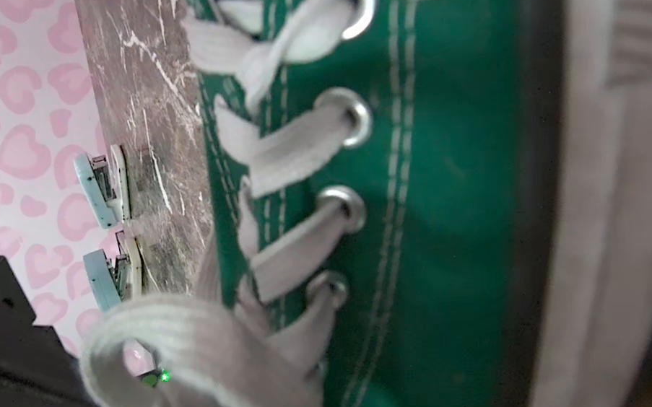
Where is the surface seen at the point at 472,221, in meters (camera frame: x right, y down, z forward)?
(0.018, 0.002, 0.071)

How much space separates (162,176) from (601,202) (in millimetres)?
315

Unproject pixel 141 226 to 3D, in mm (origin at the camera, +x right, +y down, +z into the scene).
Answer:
(-195, 23, 481)

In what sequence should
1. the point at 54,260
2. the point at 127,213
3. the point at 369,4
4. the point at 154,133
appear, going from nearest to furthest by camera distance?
the point at 369,4
the point at 154,133
the point at 127,213
the point at 54,260

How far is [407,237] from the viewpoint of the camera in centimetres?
8.1

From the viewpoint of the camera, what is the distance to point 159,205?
1.227ft

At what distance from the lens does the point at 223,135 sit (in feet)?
0.33

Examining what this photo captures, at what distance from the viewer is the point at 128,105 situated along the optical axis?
386mm

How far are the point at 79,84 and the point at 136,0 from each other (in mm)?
399

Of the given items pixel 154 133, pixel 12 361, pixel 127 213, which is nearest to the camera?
pixel 12 361

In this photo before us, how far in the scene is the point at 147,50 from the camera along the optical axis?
0.952 ft

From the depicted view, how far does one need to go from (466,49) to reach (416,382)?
0.05m

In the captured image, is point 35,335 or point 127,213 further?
point 127,213

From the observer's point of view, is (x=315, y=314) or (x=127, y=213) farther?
(x=127, y=213)

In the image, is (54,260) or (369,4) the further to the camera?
(54,260)

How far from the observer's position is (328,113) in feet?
0.26

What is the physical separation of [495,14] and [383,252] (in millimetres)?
39

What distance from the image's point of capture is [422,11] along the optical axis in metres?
0.06

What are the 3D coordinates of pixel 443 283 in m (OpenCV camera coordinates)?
(0.016, 0.011, 0.078)

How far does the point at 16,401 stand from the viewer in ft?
0.28

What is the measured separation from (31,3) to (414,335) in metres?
0.66

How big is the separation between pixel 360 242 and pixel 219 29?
45mm

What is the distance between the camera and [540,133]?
0.207ft
